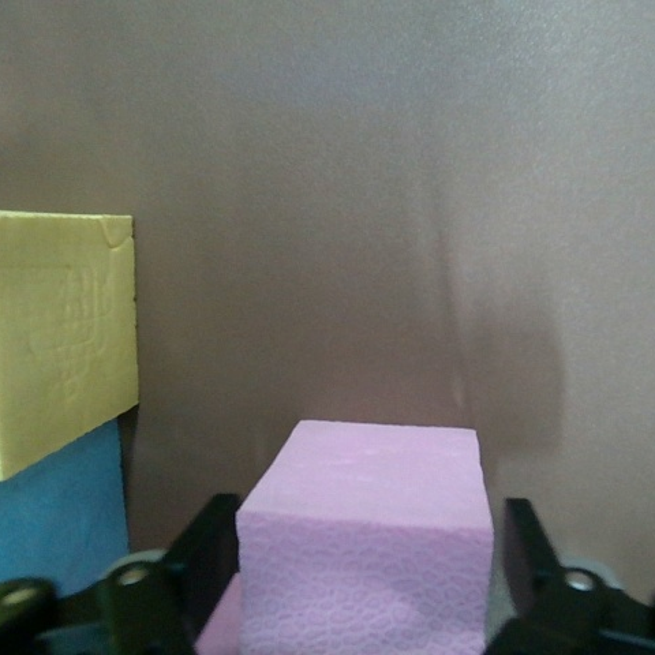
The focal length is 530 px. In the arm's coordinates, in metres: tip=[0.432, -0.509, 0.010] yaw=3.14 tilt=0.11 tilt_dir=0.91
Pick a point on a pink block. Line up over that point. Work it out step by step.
Pink block: pixel (362, 539)
Where the gripper would land: (372, 533)
Offset right in the image ≈ 0.003 m
Offset up in the image ≈ 0.023 m
Image right, in the arm's axes = (cos(yaw), sin(yaw)) = (cos(3.14), sin(3.14)) = (-1.000, 0.002)
Image up, in the arm's axes = (-sin(yaw), cos(yaw)) = (-0.002, -1.000)
Move = offset right × image right + offset up × image up = 0.003 × (-1.000, 0.002) + 0.023 × (-0.002, -1.000) = (-0.003, -0.023) m
Target = tip + move = (0.432, -0.509) + (-0.003, -0.023) = (0.429, -0.532) m
Distance to move = √((-0.003)² + (-0.023)²) = 0.023 m
Lined up to begin with (within 0.02 m)? 0.023 ≥ 0.02, so no
